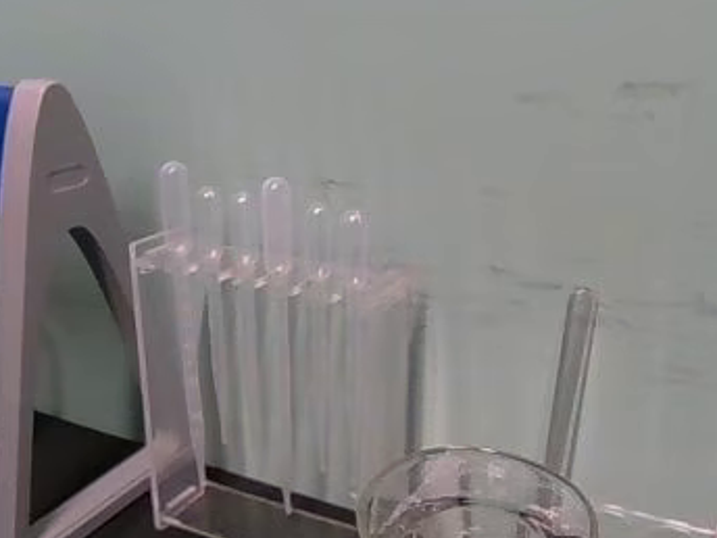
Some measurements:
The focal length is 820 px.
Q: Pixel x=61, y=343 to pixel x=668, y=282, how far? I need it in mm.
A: Looks like 449 millimeters.
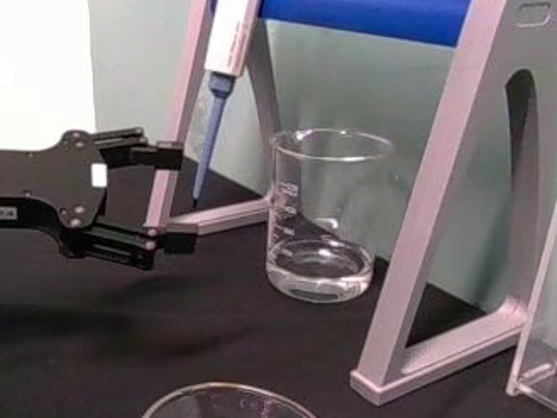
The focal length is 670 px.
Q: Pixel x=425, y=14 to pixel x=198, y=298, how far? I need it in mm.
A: Looks like 254 millimeters.
